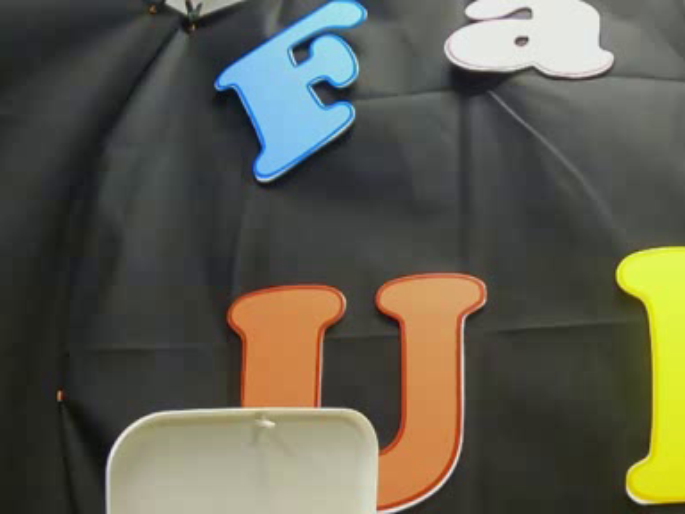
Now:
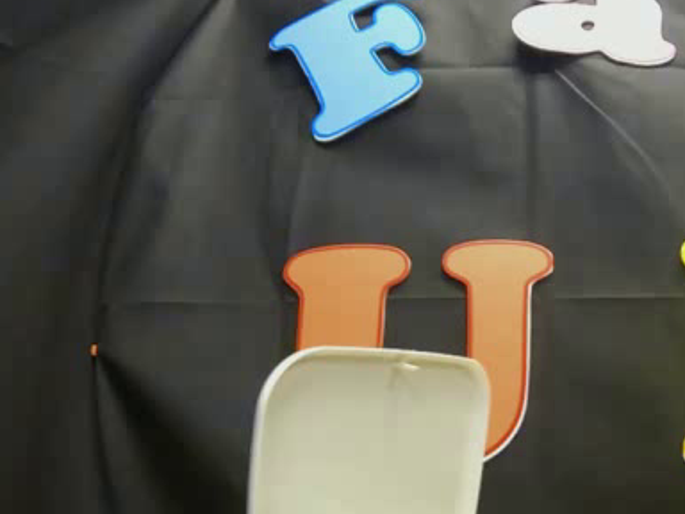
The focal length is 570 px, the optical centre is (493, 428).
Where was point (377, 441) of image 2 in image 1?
[246, 495]
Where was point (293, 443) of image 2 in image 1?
[152, 502]
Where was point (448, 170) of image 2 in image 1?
[384, 203]
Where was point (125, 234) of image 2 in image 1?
[85, 283]
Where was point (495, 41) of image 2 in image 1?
[428, 66]
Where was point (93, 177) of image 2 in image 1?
[53, 228]
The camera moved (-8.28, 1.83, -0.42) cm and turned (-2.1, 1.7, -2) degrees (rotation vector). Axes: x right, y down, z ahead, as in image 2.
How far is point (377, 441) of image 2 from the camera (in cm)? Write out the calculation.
In image 1: (246, 495)
Lens distortion: too large to triangulate
Depth by eye ≈ 28.6 cm
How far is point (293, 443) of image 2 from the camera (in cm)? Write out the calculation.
In image 1: (152, 502)
Lens distortion: too large to triangulate
Depth by eye ≈ 23.6 cm
